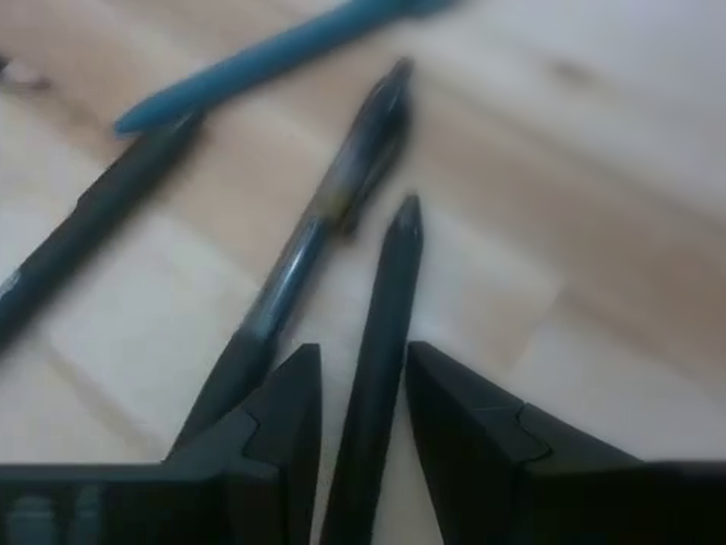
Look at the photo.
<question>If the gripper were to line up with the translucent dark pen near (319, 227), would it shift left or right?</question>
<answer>left</answer>
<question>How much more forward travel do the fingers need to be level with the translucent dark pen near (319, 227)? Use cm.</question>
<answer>2.2</answer>
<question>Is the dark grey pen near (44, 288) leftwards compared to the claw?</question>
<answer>yes</answer>
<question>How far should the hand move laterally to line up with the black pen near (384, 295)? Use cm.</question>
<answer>0.5 to the right</answer>
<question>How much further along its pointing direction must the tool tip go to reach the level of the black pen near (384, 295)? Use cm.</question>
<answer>0.9</answer>
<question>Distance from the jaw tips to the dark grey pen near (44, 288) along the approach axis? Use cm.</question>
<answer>1.8</answer>
